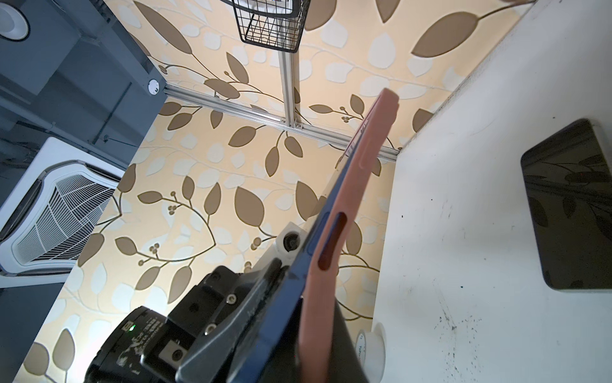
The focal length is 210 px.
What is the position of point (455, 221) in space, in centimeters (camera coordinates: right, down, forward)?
(24.4, 5.5, 36.9)

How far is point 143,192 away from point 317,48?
2.429 ft

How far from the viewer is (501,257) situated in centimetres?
26.6

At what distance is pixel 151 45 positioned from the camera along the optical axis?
0.685 meters

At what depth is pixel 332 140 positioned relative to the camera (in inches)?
33.25

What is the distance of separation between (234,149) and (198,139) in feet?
0.482

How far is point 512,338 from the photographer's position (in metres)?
0.229

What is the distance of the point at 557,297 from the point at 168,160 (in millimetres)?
997

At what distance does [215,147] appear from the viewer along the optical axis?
829mm

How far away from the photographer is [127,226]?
28.61 inches

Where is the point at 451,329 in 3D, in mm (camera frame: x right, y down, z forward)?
(204, 198, 317)

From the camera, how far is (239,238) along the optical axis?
0.735 m

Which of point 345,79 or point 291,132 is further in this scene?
point 291,132

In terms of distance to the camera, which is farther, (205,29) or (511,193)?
(205,29)

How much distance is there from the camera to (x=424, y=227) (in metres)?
0.464

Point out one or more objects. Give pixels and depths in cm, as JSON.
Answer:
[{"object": "tape roll", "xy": [371, 351], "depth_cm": 49.5}]

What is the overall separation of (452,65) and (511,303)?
44.5 cm

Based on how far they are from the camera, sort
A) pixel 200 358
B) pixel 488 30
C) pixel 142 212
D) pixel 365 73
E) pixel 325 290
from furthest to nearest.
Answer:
pixel 142 212
pixel 365 73
pixel 488 30
pixel 200 358
pixel 325 290
